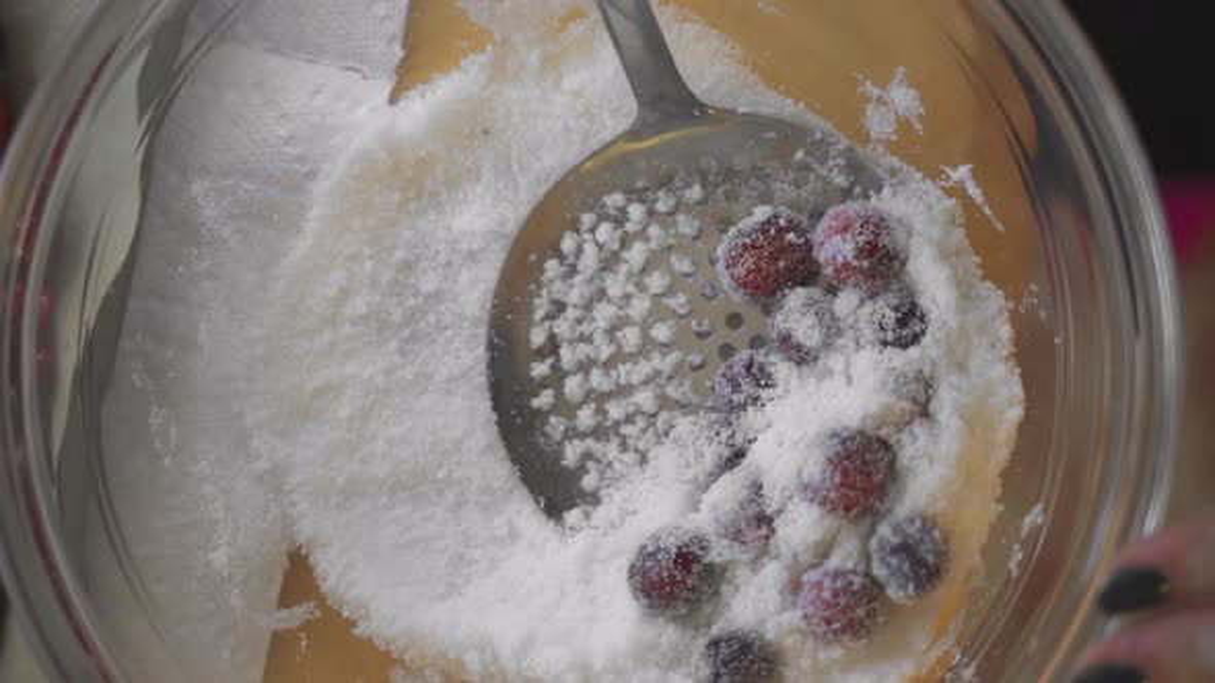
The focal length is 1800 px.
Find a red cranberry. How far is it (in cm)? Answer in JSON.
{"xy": [851, 474], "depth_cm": 29.7}
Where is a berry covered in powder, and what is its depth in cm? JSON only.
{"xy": [767, 254], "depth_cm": 30.8}
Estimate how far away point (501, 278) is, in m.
0.324
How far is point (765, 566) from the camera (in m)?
0.306
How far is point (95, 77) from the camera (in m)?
0.308
